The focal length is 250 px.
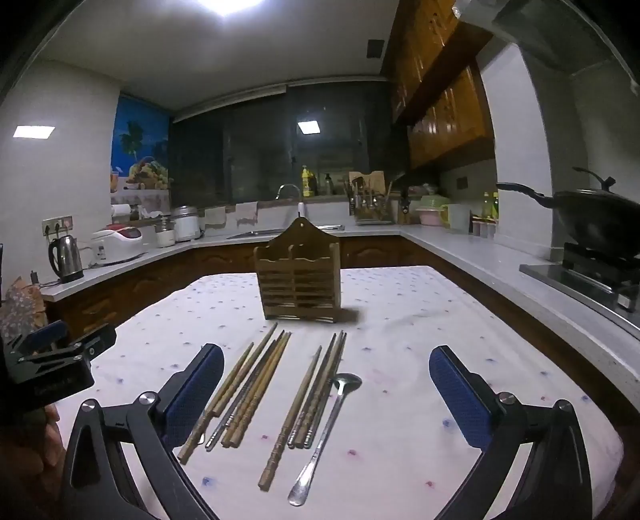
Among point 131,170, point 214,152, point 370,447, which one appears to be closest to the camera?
point 370,447

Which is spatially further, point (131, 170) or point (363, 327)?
point (131, 170)

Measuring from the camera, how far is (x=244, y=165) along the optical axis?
211.5cm

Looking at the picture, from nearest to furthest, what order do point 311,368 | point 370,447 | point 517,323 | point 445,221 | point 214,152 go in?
point 370,447
point 311,368
point 517,323
point 445,221
point 214,152

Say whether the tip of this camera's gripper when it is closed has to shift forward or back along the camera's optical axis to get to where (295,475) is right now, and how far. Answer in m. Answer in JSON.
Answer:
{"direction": "forward", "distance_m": 0.022}

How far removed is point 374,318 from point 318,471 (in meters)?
0.307

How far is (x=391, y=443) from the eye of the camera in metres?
0.178

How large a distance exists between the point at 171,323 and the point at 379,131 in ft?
7.250

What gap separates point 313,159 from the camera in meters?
2.049

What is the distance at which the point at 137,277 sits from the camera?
105.1 centimetres

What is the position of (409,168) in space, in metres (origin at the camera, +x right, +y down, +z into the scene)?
(0.744, -0.945, 1.970)

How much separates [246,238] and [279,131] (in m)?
1.191

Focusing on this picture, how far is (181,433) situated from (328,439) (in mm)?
171

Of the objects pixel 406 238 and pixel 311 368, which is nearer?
pixel 311 368

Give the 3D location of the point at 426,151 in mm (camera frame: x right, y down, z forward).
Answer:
(709, -861, 1474)

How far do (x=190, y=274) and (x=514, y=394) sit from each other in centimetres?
180.9

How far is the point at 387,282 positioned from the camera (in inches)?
24.95

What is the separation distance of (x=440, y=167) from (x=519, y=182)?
1.180m

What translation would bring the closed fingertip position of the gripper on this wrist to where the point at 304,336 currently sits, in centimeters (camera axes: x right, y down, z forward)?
(-3.6, 6.4, 26.1)

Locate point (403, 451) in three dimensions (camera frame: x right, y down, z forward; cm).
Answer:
(6.7, 15.3, 16.6)

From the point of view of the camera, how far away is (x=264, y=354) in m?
0.339

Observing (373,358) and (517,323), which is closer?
(373,358)

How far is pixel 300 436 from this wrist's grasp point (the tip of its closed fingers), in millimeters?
134

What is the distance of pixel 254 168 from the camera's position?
211.2 cm

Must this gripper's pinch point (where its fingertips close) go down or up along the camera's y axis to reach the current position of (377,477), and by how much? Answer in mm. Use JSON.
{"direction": "down", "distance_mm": 125}

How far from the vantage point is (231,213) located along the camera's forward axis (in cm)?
203.9

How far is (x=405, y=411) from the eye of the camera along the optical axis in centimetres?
21.4
